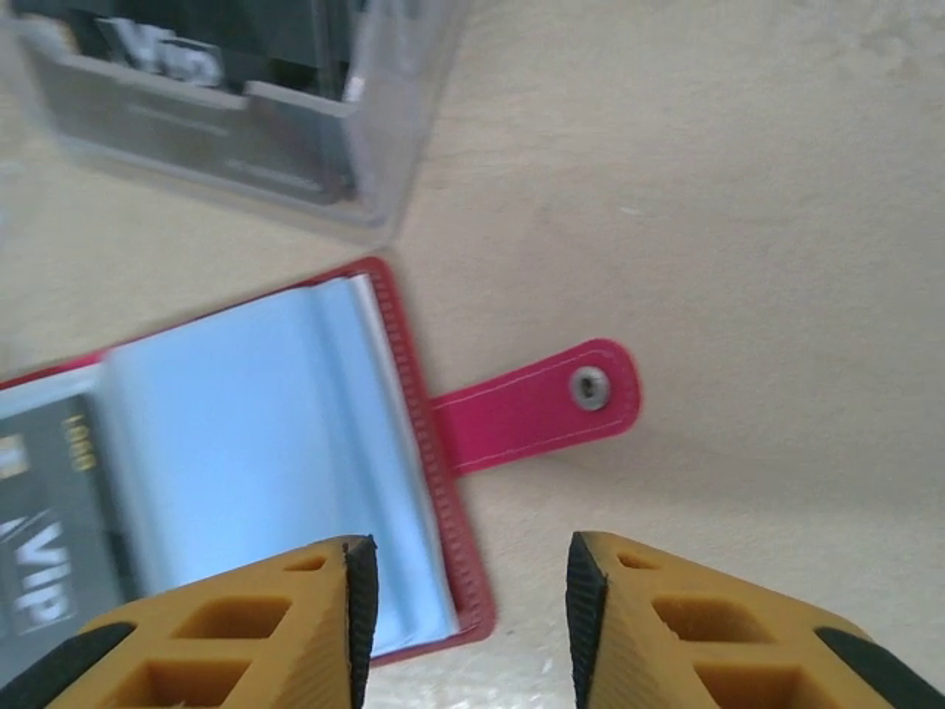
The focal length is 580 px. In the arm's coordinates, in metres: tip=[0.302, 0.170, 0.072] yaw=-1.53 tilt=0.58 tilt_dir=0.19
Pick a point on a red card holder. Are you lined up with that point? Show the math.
Red card holder: at (520, 414)
Going straight down, the gripper lands at: (498, 502)
Offset right in the image ≈ 0.006 m
Offset up in the image ≈ 0.024 m
Image right, in the arm's axes = (cos(yaw), sin(yaw)) = (cos(-1.53), sin(-1.53)) = (0.041, -0.999)
Image up, in the arm's axes = (-sin(yaw), cos(yaw)) = (0.999, 0.041)
Move = offset right × image right + offset up × image up = 0.006 × (0.041, -0.999) + 0.024 × (0.999, 0.041) = (0.024, -0.005) m
Goal = tip + move = (0.302, 0.170) + (0.024, -0.005) = (0.326, 0.165) m
Distance to move = √(0.024² + (-0.005)²) = 0.025 m
Lined up (within 0.02 m)? 0.025 ≥ 0.02, so no
